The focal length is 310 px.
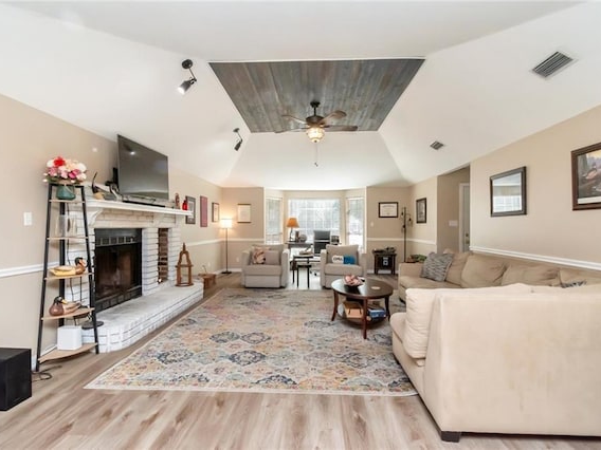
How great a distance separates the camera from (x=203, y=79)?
3.81 metres

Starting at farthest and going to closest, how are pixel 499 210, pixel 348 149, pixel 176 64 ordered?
pixel 348 149, pixel 499 210, pixel 176 64

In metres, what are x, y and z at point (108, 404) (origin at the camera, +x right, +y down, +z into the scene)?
(-1.38, 1.29, 2.20)

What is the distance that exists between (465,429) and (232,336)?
2.44 meters

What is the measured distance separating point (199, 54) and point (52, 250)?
94.7 inches

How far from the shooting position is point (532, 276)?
309 cm

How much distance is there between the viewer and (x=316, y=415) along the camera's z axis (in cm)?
208

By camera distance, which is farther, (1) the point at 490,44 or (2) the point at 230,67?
(2) the point at 230,67

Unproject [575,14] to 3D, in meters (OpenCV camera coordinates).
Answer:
(1.99, -1.53, 2.22)

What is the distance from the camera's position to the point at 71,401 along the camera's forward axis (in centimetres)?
223

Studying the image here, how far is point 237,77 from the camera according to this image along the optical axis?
3.86 meters

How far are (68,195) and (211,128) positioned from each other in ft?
9.07

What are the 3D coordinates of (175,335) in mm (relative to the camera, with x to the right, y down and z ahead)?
(-1447, 1274, 3528)

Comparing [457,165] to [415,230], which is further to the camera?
[415,230]

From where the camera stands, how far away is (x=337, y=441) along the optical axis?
72.2 inches

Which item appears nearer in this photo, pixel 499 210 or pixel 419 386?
pixel 419 386

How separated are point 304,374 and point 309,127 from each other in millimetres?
3058

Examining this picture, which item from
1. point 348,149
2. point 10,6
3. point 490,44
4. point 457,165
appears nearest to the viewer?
point 10,6

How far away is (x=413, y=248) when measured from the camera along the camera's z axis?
8027 mm

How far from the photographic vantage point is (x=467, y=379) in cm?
184

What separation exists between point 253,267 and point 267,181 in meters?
3.07

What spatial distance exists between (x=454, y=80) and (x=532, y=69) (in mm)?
815

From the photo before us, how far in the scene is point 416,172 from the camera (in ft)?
23.3
